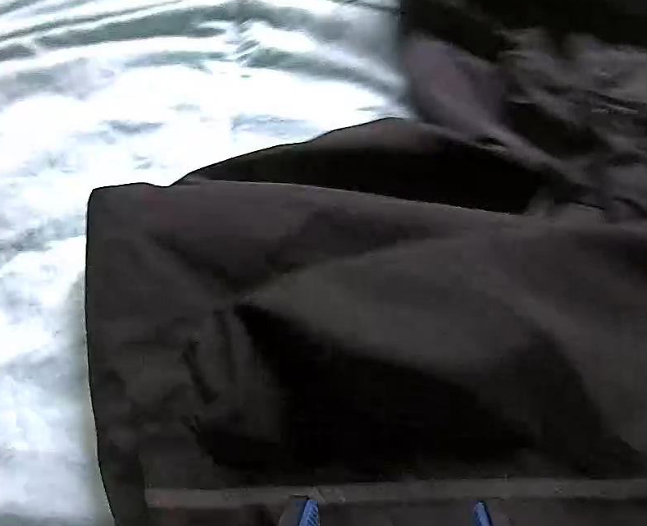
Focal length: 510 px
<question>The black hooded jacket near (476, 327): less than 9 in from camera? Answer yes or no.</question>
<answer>Yes.</answer>
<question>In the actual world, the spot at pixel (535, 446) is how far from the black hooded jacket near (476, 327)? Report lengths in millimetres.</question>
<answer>About 49 mm.</answer>
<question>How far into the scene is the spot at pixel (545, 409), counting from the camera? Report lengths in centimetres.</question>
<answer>Roughly 15.5 cm from the viewpoint.</answer>
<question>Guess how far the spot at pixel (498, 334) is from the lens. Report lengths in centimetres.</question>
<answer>15.8 cm or so.</answer>
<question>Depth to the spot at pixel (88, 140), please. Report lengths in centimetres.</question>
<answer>I'd estimate 26.4 cm.</answer>
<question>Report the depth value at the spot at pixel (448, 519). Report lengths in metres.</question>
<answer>That's 0.144 m.</answer>
